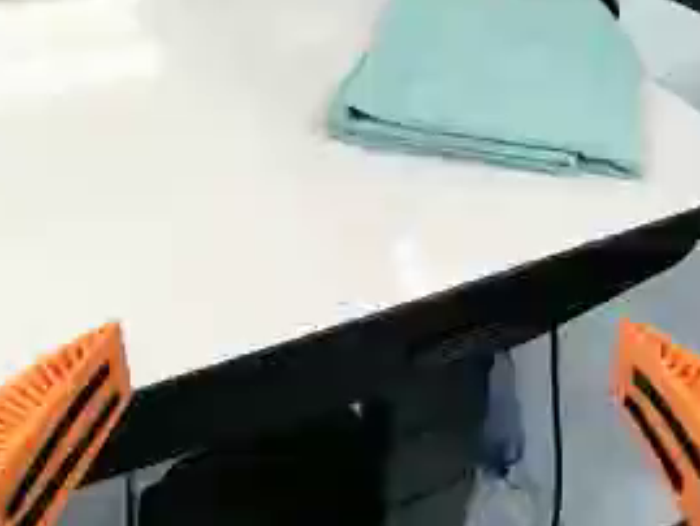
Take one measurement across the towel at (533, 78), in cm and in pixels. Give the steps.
Physical size ≈ 18.9 cm
Edges: (361, 57), (637, 92)
Size in pixels = √((637 - 361)² + (92 - 57)²) = 278 px
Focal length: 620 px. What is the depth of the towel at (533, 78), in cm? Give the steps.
Depth = focal length × physical size / size in pixels = 620 × 18.9 / 278 = 42.2 cm
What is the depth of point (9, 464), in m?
0.121
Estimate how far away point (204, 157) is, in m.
0.376
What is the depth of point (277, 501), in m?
0.861
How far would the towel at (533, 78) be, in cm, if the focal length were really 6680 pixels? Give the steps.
Depth = focal length × physical size / size in pixels = 6680 × 18.9 / 278 = 454.1 cm
